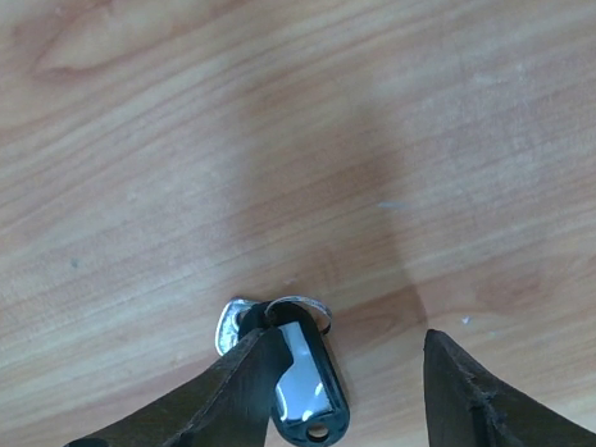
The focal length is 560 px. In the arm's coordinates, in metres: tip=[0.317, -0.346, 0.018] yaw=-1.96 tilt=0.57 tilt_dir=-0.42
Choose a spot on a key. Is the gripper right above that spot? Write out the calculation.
Key: pixel (309, 413)
Where the gripper would land: (346, 329)
Gap right in the picture ~ -0.010 m
Gap up in the picture ~ -0.025 m
Picture right, in the arm's axes = (cos(yaw), sin(yaw)) = (cos(-1.96), sin(-1.96)) = (-0.379, -0.925)
Picture up, in the arm's axes = (-sin(yaw), cos(yaw)) = (0.925, -0.379)
Move = gap right * picture right + gap up * picture up = -0.010 * (-0.379, -0.925) + (-0.025) * (0.925, -0.379) = (-0.019, 0.019) m
Target = tip + move = (0.317, -0.346) + (-0.019, 0.019) = (0.298, -0.327) m
Distance to move = sqrt((-0.019)**2 + 0.019**2) = 0.027 m
Lined up (within 0.02 m)? 0.027 >= 0.02, so no
